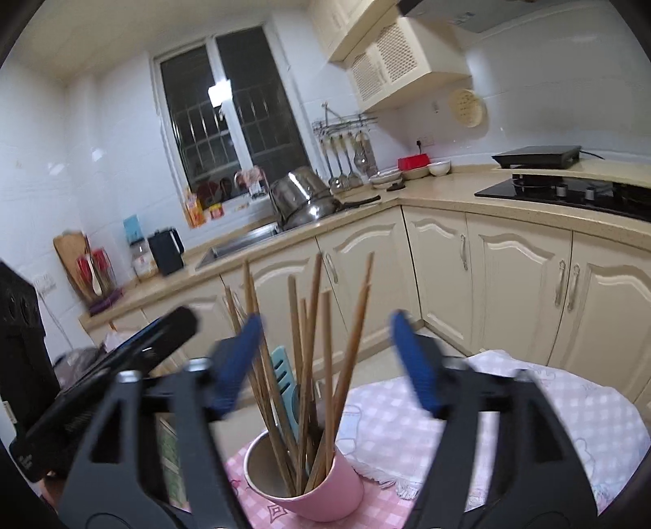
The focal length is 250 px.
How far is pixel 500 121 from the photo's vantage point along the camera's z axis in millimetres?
901

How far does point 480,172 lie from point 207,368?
145.3cm

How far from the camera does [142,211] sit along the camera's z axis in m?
1.23

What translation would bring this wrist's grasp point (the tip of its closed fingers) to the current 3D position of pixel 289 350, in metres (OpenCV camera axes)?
(-0.182, 0.434, 0.985)

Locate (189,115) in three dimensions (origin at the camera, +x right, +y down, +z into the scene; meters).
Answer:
(-0.918, -0.898, 1.311)

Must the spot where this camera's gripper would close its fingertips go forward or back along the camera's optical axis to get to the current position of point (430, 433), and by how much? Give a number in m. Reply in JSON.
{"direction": "forward", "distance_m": 0.082}

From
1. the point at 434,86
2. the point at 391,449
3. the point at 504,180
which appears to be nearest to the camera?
the point at 391,449

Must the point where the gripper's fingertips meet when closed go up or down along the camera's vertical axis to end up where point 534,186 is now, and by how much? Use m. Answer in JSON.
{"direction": "up", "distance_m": 0.249}

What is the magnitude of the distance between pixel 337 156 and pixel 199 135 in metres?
0.93

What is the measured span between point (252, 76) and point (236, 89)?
0.15 m

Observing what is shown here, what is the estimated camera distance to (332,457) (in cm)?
14.1

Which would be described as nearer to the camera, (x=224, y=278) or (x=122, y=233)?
(x=224, y=278)

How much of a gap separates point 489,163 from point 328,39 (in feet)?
4.14

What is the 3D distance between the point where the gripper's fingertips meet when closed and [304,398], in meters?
0.09

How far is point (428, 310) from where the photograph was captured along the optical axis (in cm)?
124.1

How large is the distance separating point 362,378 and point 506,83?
5.331ft

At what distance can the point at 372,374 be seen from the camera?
1155 mm

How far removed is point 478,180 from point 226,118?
1.51m

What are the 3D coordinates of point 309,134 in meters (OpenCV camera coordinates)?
(-0.123, -0.759, 1.522)

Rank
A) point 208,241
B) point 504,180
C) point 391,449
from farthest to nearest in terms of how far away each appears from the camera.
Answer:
point 208,241
point 504,180
point 391,449

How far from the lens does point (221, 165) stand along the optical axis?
146.0 cm

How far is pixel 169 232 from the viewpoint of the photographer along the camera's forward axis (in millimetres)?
1075

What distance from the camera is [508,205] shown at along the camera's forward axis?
0.57 metres

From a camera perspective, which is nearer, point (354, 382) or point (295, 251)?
point (295, 251)

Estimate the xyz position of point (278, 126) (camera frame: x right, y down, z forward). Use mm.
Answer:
(-325, -822, 1509)

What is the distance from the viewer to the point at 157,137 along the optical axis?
1.19 m

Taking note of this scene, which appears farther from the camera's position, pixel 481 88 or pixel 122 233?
pixel 122 233
